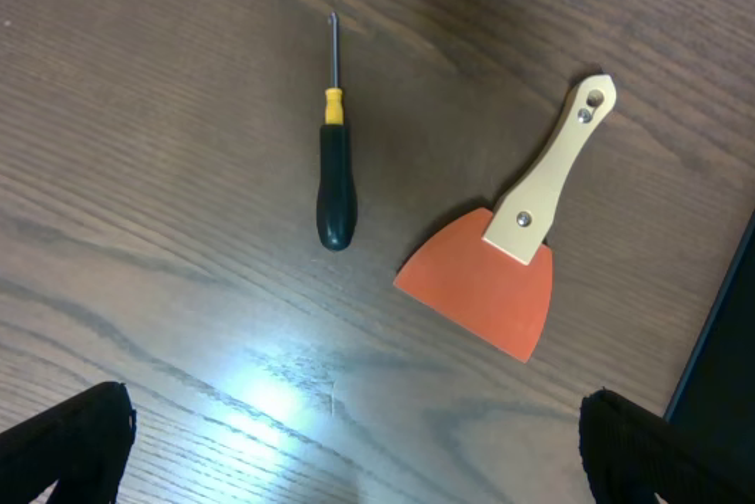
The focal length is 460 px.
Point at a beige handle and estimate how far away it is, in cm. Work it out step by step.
Pixel: (524, 212)
Opposite edges: (505, 250), (602, 75)
Span in the image = sqrt((602 - 505)^2 + (250 - 75)^2) = 200 px
Actual span ≈ 12.5 cm
Depth = focal length * actual span / span in the image = 460 * 12.5 / 200 = 28.8 cm
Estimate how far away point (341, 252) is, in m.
0.296
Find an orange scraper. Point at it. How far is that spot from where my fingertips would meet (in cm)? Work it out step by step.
Where the fingertips would meet: at (355, 412), depth ≈ 9.5 cm
Orange scraper: at (477, 271), depth ≈ 28.5 cm
Ahead = object depth - fingertip depth = 28.5 - 9.5 = 19.0 cm
Right of the fingertips ≈ 7.3 cm
Down from the fingertips ≈ -2.0 cm
Total distance = sqrt(ahead^2 + right^2 + down^2) = sqrt(19.0^2 + 7.3^2 + (-2.0)^2) = 20.5 cm
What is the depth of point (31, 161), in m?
0.290
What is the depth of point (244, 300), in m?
0.295
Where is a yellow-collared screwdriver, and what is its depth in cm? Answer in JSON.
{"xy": [335, 207], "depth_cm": 27.7}
